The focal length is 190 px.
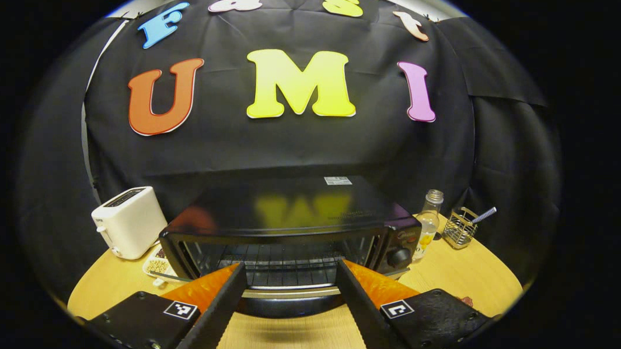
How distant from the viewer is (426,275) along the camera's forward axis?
0.270 m

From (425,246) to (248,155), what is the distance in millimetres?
495

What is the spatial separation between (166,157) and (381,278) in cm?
59.8

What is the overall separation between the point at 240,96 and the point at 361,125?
36.1 cm

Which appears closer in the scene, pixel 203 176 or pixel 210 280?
pixel 210 280

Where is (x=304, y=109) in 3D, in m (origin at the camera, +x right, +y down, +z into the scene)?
(-0.014, -0.206, 0.493)

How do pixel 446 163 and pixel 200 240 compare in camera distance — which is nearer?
pixel 200 240

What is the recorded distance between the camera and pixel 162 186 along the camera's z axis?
443 millimetres

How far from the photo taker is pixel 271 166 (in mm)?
503

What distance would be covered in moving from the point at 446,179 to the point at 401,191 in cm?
25.2

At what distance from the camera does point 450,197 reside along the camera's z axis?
2.136ft

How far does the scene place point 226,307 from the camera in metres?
0.076

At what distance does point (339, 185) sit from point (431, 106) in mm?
585

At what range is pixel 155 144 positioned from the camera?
0.415 metres

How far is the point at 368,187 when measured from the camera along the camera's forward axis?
29.1cm

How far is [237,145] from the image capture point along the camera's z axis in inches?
18.77

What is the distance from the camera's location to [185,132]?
435 millimetres

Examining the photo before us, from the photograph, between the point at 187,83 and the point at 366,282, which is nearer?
the point at 366,282

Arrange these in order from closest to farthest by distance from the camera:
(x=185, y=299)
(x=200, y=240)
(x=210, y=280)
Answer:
1. (x=185, y=299)
2. (x=210, y=280)
3. (x=200, y=240)

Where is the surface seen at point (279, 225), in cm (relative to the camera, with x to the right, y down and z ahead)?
(-3.1, 5.9, 18.2)

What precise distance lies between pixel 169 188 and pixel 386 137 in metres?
0.702

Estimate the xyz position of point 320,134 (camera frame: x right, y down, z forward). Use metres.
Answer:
(0.028, -0.129, 0.514)

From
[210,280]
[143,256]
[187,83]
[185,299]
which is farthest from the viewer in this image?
[187,83]
